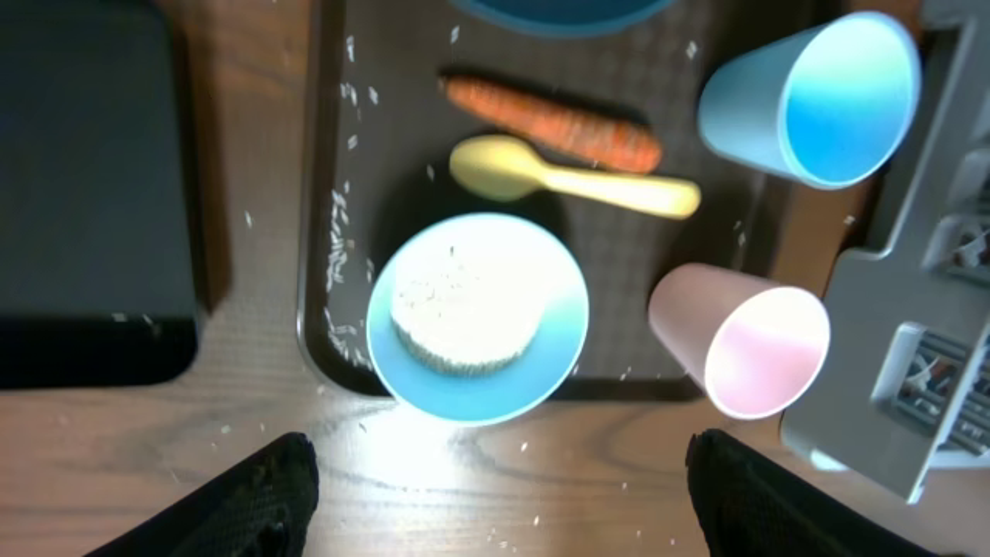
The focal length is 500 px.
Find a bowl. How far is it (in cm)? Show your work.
Location: (472, 401)
Endpoints: (444, 417), (511, 216)
Span in pixels = √((511 − 444)² + (417 − 216)²) = 212 px
Actual span ≈ 11.8 cm
Distance from the camera = focal length × actual span ÷ span in pixels = 500 × 11.8 ÷ 212 = 27.8 cm
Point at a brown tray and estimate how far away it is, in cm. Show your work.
Location: (630, 70)
Endpoints: (306, 192), (785, 201)
Span in pixels = √((785 − 306)² + (201 − 192)²) = 479 px
Actual span ≈ 30.6 cm
Distance from the camera = focal length × actual span ÷ span in pixels = 500 × 30.6 ÷ 479 = 31.9 cm
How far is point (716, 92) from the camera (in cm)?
28.7
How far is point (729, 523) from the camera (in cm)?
7.5
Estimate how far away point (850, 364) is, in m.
0.353
